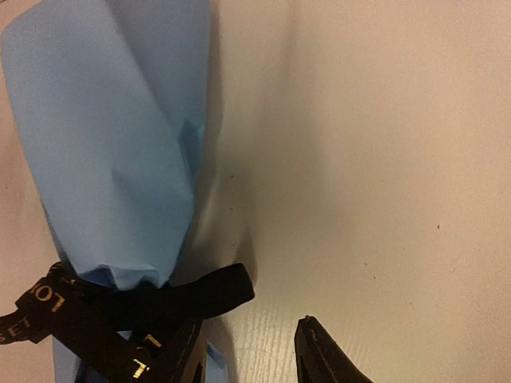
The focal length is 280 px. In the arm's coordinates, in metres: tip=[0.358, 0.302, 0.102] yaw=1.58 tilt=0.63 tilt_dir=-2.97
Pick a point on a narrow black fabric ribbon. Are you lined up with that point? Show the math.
Narrow black fabric ribbon: at (65, 306)
Going straight down, the gripper lands at: (269, 282)
Gap right in the picture ≈ -0.098 m
Gap up in the picture ≈ -0.004 m
Picture right, in the arm's axes = (cos(yaw), sin(yaw)) = (cos(1.58), sin(1.58)) = (-0.009, 1.000)
Picture up, in the arm's axes = (-sin(yaw), cos(yaw)) = (-1.000, -0.009)
Move = gap right × picture right + gap up × picture up = -0.098 × (-0.009, 1.000) + (-0.004) × (-1.000, -0.009) = (0.005, -0.098) m
New position = tip + move = (0.358, 0.302) + (0.005, -0.098) = (0.363, 0.204) m
Distance to move = √(0.005² + (-0.098)²) = 0.098 m
Lined up (within 0.02 m)? 0.098 ≥ 0.02, so no
